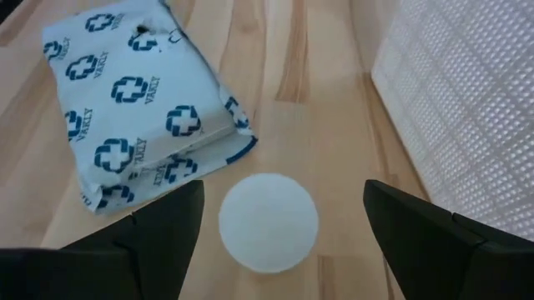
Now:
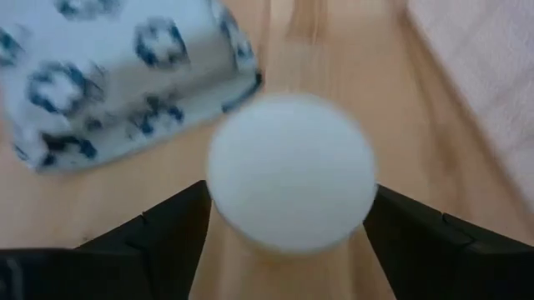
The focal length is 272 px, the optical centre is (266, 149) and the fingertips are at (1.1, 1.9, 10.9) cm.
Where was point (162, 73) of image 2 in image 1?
[183, 140]
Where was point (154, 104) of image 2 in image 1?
[175, 159]
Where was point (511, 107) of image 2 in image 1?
[435, 164]
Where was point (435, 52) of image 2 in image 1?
[390, 112]
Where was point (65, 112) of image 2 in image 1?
[117, 171]
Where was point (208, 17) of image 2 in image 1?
[217, 102]
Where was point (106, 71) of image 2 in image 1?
[145, 141]
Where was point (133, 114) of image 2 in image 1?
[160, 166]
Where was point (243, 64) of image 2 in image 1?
[242, 131]
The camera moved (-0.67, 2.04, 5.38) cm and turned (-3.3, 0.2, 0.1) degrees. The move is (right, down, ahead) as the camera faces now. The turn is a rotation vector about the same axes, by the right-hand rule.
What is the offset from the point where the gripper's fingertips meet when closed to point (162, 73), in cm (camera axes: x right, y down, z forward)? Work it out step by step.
In image 1: (183, 140)
Lens distortion: small
Corrected for the turn = (183, 140) rotated by (3.3, -0.2, -0.1) degrees = (182, 124)
Parallax in y = 124 - 73 = 51 px
Pixels from centre = 124 - 149 = -25 px
Depth = (focal length * move down - pixels from centre * move ahead) / parallax = (272 * 2.04 - (-25) * 5.38) / 51 = (554.88 - (-134.5)) / 51 = 689.38 / 51 = 13.5 cm
Right of the camera = (x - centre x) * depth / focal length = (162 - 266) * 13.5 / 272 = -5.2 cm
Down from the camera = (y - centre y) * depth / focal length = (73 - 149) * 13.5 / 272 = -3.8 cm
From the fingertips = (right, down, depth) - fingertips = (-5.2, -3.8, 13.5) - (1.1, 1.9, 10.9) = (-6.3, -5.7, 2.6) cm
Is that point where the fingertips would close? no
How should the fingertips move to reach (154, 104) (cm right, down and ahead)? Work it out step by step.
In image 1: (175, 159)
Lens distortion: small
Corrected for the turn = (175, 159) rotated by (3.3, -0.2, -0.1) degrees = (174, 143)
Parallax in y = 143 - 104 = 39 px
Pixels from centre = 143 - 149 = -6 px
Depth = (focal length * move down - pixels from centre * move ahead) / parallax = (272 * 2.04 - (-6) * 5.38) / 39 = (554.88 - (-32.28)) / 39 = 587.16 / 39 = 15.1 cm
Right of the camera = (x - centre x) * depth / focal length = (154 - 266) * 15.1 / 272 = -6.2 cm
Down from the camera = (y - centre y) * depth / focal length = (104 - 149) * 15.1 / 272 = -2.5 cm
From the fingertips = (right, down, depth) - fingertips = (-6.2, -2.5, 15.1) - (1.1, 1.9, 10.9) = (-7.3, -4.4, 4.2) cm
Is that point where the fingertips would close? no
